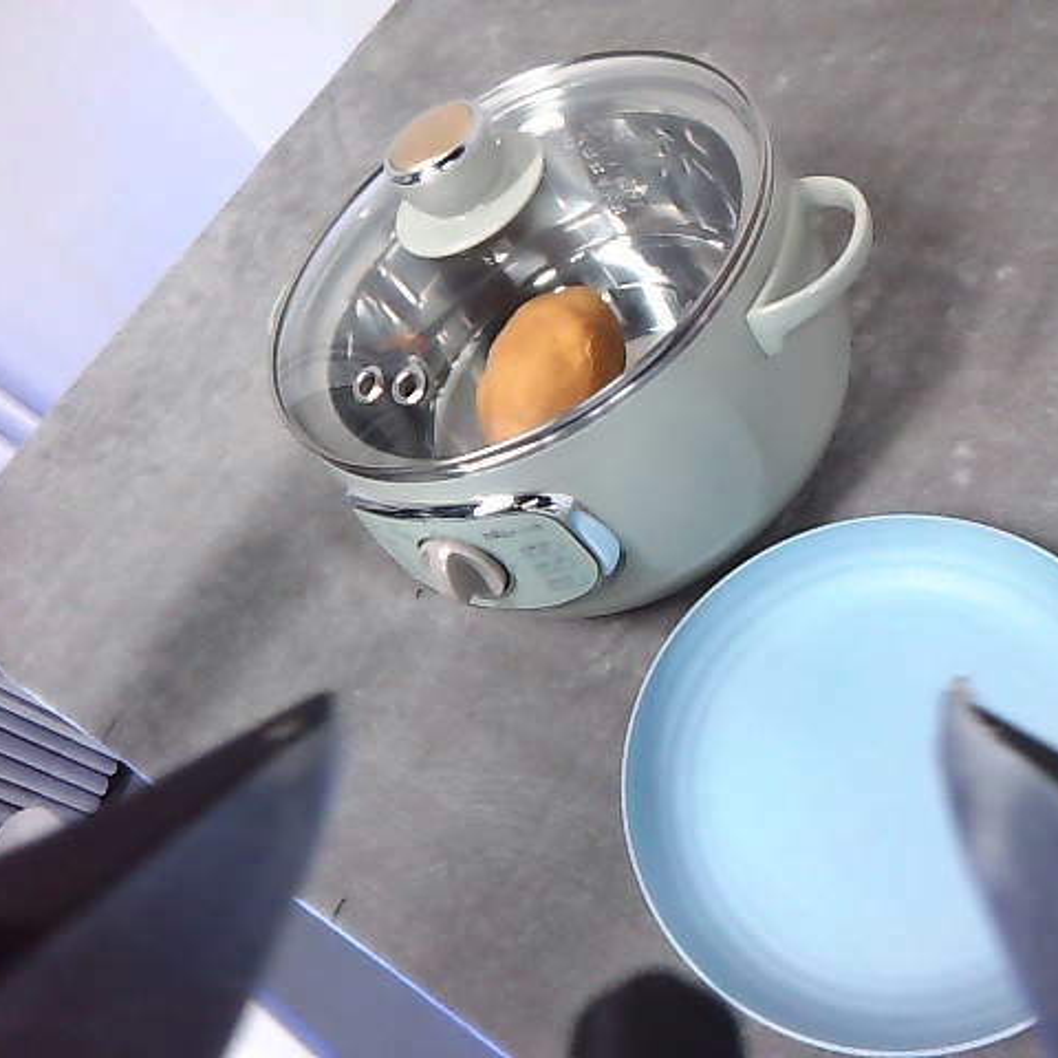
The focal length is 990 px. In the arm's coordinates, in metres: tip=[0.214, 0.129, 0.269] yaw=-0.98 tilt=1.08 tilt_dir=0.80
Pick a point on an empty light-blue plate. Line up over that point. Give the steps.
Empty light-blue plate: pixel (902, 772)
Going straight down, the gripper lands: below the image
Offset right in the image ≈ 0.010 m
Offset up in the image ≈ 0.098 m
Image right, in the arm's axes = (cos(yaw), sin(yaw)) = (cos(-0.98), sin(-0.98)) = (0.557, -0.830)
Image up, in the arm's axes = (-sin(yaw), cos(yaw)) = (0.830, 0.557)
Move = offset right × image right + offset up × image up = 0.010 × (0.557, -0.830) + 0.098 × (0.830, 0.557) = (0.087, 0.046) m
Target = tip + move = (0.214, 0.129) + (0.087, 0.046) = (0.301, 0.175) m
Distance to move = √(0.087² + 0.046²) = 0.098 m
Lined up to begin with (within 0.02 m)? 0.098 ≥ 0.02, so no
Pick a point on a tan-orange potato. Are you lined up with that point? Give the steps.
Tan-orange potato: pixel (547, 360)
Going straight down, the gripper lands: below the image
Offset right in the image ≈ -0.100 m
Offset up in the image ≈ 0.261 m
Image right, in the arm's axes = (cos(yaw), sin(yaw)) = (cos(-0.98), sin(-0.98)) = (0.557, -0.830)
Image up, in the arm's axes = (-sin(yaw), cos(yaw)) = (0.830, 0.557)
Move = offset right × image right + offset up × image up = -0.100 × (0.557, -0.830) + 0.261 × (0.830, 0.557) = (0.161, 0.228) m
Target = tip + move = (0.214, 0.129) + (0.161, 0.228) = (0.375, 0.357) m
Distance to move = √(0.161² + 0.228²) = 0.279 m
Lined up (within 0.02 m)? 0.279 ≥ 0.02, so no
